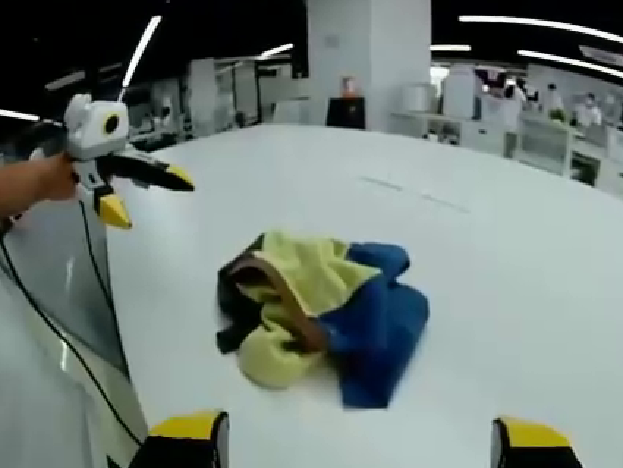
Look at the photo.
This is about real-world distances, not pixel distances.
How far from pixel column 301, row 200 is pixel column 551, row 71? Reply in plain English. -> 6.8 m
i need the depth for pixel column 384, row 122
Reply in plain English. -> Estimated at 3.0 m.
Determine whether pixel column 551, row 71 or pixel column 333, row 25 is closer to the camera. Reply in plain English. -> Pixel column 333, row 25 is closer.
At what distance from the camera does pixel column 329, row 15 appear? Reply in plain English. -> Roughly 2.8 m.
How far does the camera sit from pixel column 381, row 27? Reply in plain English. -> Estimated at 2.6 m.
